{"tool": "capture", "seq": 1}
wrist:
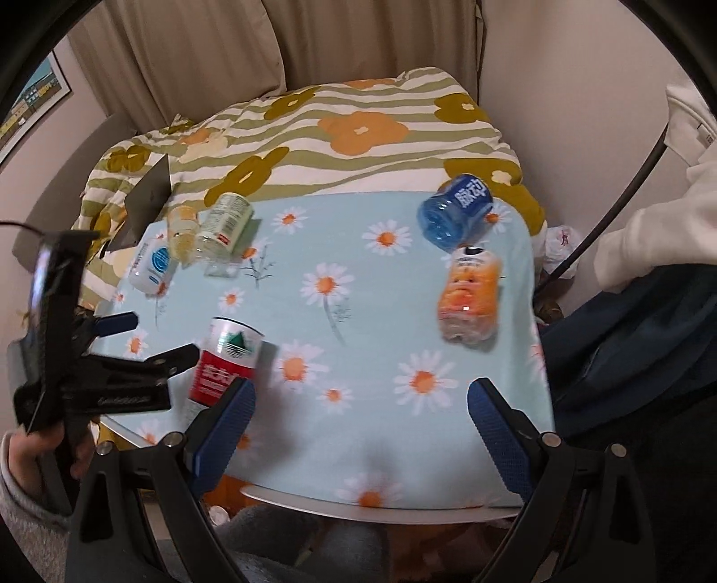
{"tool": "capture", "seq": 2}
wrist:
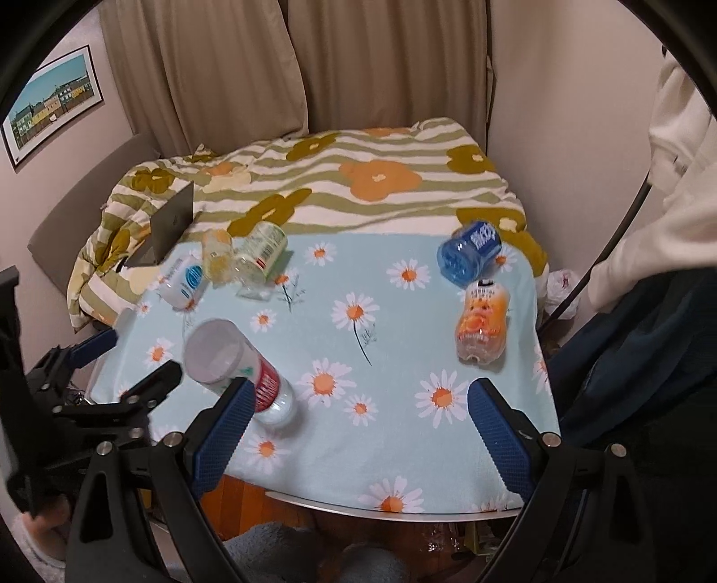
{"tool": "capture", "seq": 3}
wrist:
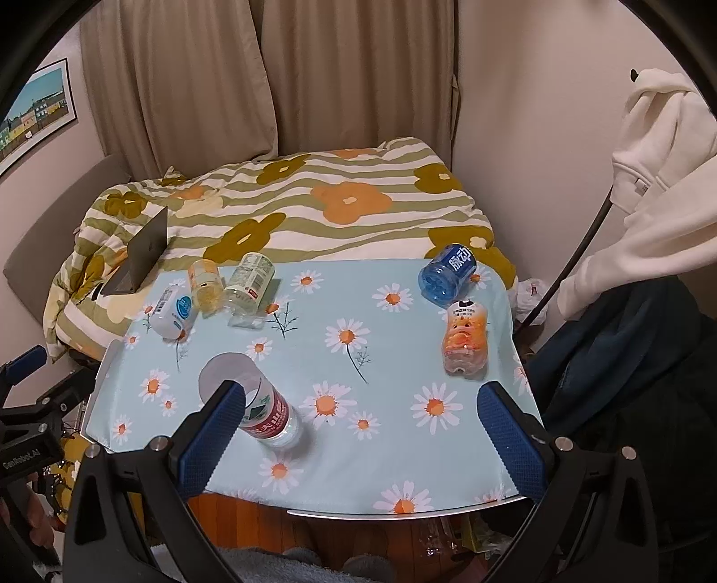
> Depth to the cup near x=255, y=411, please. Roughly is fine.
8 inches
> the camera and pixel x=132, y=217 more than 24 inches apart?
yes
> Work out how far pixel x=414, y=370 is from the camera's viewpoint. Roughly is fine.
14 inches
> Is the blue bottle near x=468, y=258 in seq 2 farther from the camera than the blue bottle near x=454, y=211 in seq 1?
yes
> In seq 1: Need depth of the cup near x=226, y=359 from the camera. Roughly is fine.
9 inches
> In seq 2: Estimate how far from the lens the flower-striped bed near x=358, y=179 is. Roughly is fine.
35 inches
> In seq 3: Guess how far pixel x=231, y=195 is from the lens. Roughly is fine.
42 inches
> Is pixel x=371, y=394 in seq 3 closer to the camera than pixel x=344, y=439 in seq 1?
no
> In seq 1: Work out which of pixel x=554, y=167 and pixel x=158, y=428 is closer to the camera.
pixel x=158, y=428
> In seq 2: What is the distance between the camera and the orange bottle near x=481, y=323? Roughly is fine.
10 inches
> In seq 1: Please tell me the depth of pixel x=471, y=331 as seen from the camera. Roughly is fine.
9 inches
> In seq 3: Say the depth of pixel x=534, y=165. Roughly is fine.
26 inches
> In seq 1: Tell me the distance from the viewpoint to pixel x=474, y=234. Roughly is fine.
13 inches
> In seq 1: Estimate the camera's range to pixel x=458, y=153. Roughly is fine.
22 inches
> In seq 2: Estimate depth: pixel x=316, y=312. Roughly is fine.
15 inches
